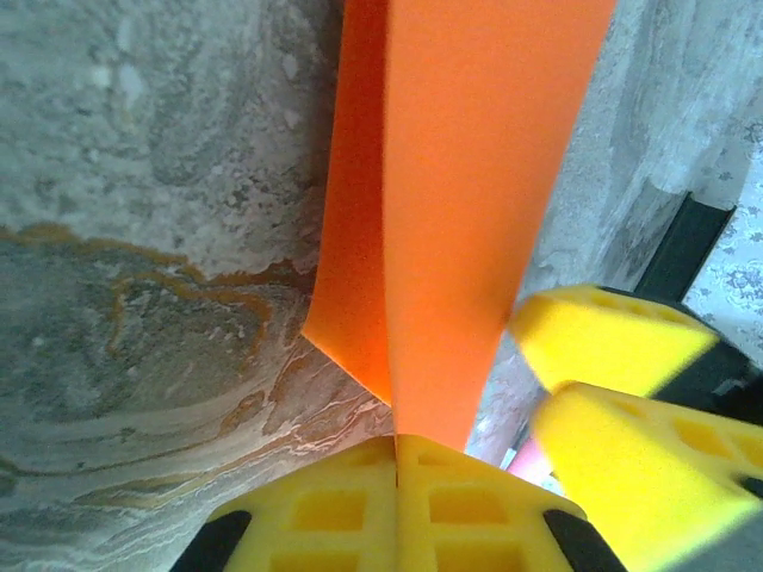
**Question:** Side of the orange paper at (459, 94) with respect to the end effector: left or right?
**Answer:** Right.

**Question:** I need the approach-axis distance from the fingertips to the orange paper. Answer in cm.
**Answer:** Roughly 2.5 centimetres.

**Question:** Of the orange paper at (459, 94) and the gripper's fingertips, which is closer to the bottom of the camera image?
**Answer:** The gripper's fingertips.

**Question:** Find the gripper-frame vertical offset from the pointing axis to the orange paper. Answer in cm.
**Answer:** Up: 6.6 centimetres.

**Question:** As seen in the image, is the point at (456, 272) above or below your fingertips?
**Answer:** Above.

